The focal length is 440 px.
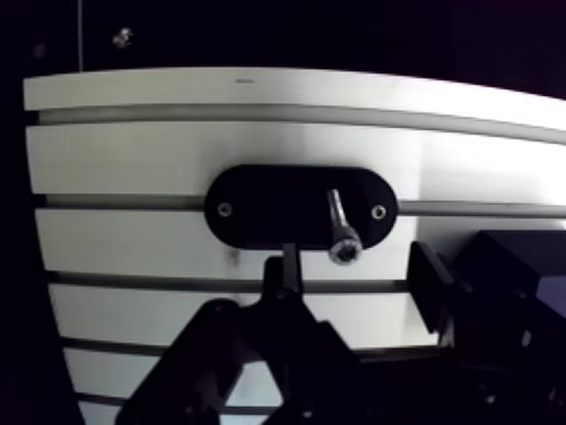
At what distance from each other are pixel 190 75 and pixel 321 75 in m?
0.07

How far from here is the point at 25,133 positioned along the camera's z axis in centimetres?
22.0

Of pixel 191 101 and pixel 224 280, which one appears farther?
pixel 224 280

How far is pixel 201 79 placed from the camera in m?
0.22

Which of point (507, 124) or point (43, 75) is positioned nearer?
point (43, 75)

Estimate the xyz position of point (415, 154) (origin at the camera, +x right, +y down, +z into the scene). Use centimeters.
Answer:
(7.4, -3.3, 23.4)

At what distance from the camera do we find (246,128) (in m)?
0.23

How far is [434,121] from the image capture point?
234 mm

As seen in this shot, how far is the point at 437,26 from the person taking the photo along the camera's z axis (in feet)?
0.70

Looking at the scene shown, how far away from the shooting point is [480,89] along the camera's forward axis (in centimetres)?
22.4

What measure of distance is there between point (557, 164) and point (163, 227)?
0.25 metres

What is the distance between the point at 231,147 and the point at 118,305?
0.12 metres

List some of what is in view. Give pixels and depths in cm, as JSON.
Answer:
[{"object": "black oval holder", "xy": [302, 207], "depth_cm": 22.7}]

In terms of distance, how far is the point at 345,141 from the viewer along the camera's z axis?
230mm

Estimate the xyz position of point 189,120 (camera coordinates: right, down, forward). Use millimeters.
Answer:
(-50, -49, 225)

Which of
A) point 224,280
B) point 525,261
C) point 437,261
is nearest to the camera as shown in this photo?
point 437,261

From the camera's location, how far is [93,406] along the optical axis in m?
0.28

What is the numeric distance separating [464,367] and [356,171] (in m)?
0.15
